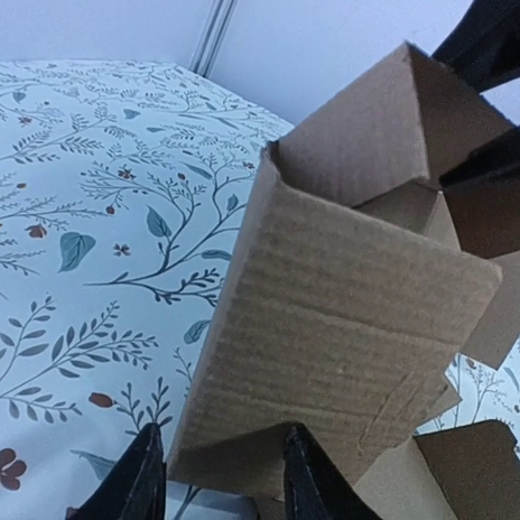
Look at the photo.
How would you describe where the cardboard at (345, 313) is, relative to the fingers, on all three gripper axes? Tell me briefly.
Answer:
Travel 0.024 meters to the right, 0.043 meters up and 0.000 meters back.
